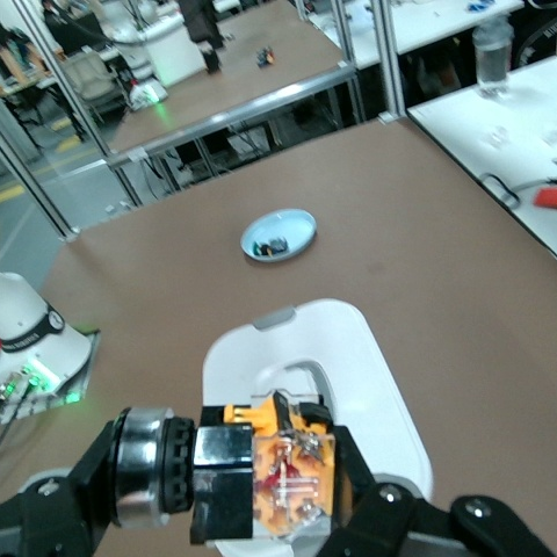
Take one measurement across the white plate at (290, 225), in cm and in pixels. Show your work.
Physical span ≈ 18.0 cm
Edge pixels: (243, 248), (314, 224)
Apparent span = √((314 − 243)² + (248 − 224)²) = 75 px
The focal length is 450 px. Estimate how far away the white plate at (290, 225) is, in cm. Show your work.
Distance = focal length × physical span / apparent span = 450 × 18.0 / 75 = 108.0 cm
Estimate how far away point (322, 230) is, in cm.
106.7
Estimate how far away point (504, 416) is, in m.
0.603
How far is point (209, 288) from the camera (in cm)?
104.3
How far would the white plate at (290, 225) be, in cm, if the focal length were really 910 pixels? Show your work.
Distance = focal length × physical span / apparent span = 910 × 18.0 / 75 = 218.4 cm
